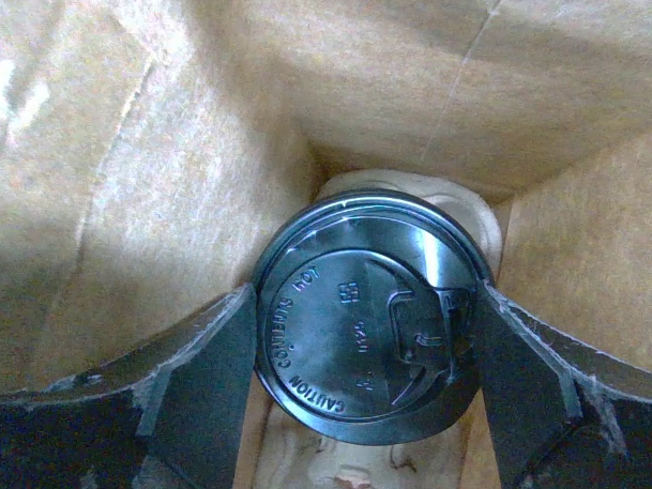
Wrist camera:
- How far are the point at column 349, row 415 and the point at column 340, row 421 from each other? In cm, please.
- About 0.3 cm
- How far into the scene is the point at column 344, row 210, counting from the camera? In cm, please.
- About 13.7 cm
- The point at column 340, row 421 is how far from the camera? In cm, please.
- About 14.1 cm
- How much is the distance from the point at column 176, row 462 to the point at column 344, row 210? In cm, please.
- About 8.0 cm
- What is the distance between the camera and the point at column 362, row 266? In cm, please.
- About 13.8 cm
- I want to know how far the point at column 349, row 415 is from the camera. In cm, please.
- About 14.0 cm
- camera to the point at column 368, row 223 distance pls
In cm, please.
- About 13.6 cm
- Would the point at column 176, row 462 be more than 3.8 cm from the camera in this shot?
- Yes
